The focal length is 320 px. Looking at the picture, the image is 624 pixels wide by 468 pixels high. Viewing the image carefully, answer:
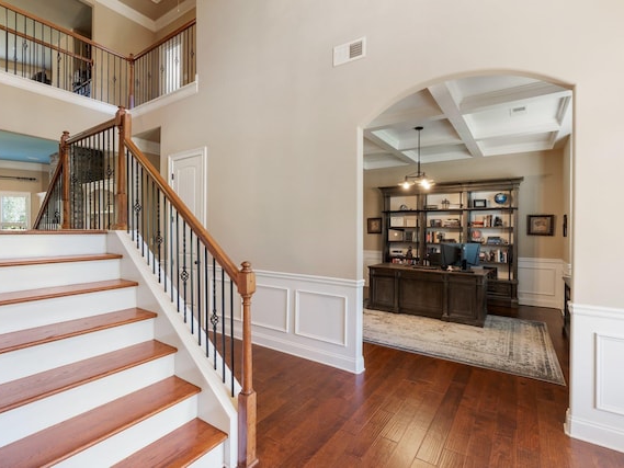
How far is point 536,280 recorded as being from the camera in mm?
6369

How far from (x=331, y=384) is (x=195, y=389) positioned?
1415mm

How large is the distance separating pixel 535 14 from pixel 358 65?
1416 mm

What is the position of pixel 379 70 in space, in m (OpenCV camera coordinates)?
(0.64, -1.55, 3.07)

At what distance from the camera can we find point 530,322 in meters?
5.04

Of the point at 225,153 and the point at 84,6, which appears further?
the point at 84,6

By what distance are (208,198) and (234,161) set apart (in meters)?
0.66

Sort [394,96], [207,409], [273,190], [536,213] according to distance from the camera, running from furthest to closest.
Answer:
[536,213]
[273,190]
[394,96]
[207,409]

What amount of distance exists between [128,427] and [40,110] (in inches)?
228

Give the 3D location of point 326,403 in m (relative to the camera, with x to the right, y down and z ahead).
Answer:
(0.11, 1.39, 2.63)

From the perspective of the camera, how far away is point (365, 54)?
10.3 feet

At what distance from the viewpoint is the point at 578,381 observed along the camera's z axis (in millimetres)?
2279

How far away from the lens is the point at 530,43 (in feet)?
7.98

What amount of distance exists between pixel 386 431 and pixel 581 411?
1326 mm

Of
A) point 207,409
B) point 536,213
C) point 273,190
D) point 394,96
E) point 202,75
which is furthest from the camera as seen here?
point 536,213

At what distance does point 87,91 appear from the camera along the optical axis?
637 centimetres

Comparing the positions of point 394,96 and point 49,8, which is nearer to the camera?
point 394,96

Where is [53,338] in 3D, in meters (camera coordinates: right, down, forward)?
(-1.44, 0.58, 1.73)

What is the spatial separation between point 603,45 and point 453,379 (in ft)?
9.31

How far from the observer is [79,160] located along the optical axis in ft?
19.7

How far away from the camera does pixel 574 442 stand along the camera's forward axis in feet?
7.29

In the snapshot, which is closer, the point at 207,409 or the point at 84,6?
the point at 207,409

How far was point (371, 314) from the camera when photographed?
5325 mm
